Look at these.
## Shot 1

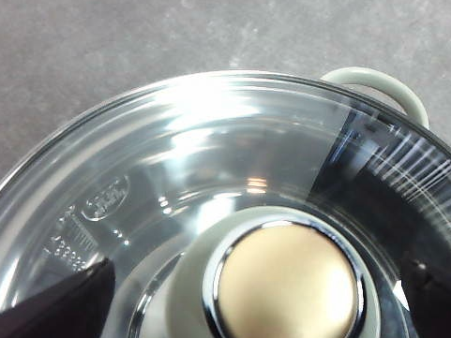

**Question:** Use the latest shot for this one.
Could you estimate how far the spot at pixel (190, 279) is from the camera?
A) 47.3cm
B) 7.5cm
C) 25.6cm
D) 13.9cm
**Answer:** D

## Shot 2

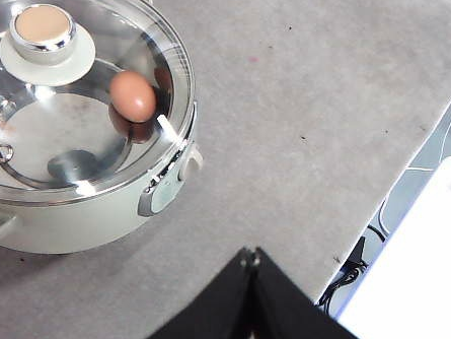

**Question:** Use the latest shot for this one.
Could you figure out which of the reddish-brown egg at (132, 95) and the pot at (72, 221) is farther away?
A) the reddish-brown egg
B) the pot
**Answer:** A

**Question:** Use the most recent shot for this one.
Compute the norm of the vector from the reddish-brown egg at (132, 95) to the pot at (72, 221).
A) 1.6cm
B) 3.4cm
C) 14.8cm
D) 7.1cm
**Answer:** C

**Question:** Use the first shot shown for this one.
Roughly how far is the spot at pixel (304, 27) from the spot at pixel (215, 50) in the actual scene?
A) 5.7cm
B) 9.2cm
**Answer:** B

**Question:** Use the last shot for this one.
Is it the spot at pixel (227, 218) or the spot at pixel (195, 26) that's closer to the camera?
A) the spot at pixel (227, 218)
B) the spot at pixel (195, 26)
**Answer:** A

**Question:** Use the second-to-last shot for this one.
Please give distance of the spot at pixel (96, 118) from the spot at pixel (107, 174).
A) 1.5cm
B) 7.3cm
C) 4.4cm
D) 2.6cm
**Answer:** D

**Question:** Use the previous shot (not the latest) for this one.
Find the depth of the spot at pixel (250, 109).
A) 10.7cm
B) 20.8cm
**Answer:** B

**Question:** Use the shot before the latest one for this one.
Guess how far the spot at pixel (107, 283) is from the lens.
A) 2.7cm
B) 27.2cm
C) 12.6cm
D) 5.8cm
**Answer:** C

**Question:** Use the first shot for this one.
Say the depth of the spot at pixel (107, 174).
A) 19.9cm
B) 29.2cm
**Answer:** A

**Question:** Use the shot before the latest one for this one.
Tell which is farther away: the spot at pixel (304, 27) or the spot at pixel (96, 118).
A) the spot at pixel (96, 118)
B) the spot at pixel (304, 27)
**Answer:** B

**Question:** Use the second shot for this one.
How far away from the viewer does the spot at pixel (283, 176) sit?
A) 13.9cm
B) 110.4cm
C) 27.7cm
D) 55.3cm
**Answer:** D

